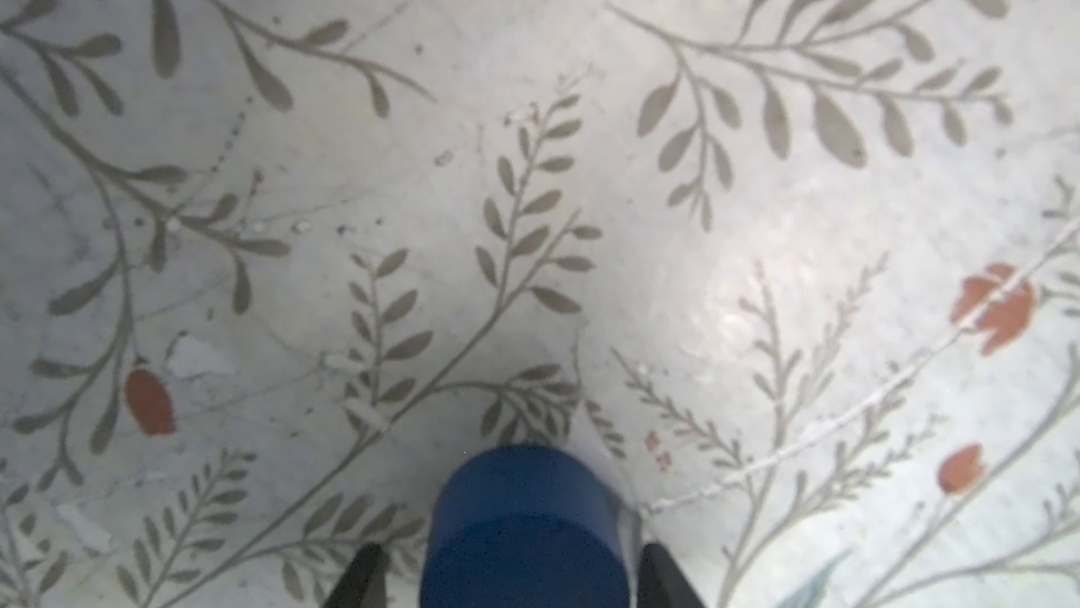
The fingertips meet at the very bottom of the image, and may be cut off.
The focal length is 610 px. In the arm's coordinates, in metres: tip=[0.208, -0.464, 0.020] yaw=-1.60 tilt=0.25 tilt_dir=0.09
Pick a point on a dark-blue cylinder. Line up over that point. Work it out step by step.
Dark-blue cylinder: at (522, 584)
Spot straight below the gripper: (503, 586)
Offset right in the image ≈ 0.003 m
Offset up in the image ≈ 0.007 m
Image right, in the arm's axes = (cos(yaw), sin(yaw)) = (cos(-1.60), sin(-1.60)) = (-0.029, -1.000)
Image up, in the arm's axes = (-sin(yaw), cos(yaw)) = (1.000, -0.029)
Move = offset right × image right + offset up × image up = 0.003 × (-0.029, -1.000) + 0.007 × (1.000, -0.029) = (0.007, -0.003) m
Target = tip + move = (0.208, -0.464) + (0.007, -0.003) = (0.215, -0.467) m
Length of the move = √(0.007² + (-0.003)²) = 0.008 m
Lined up already (within 0.02 m)? 0.008 < 0.02, so yes
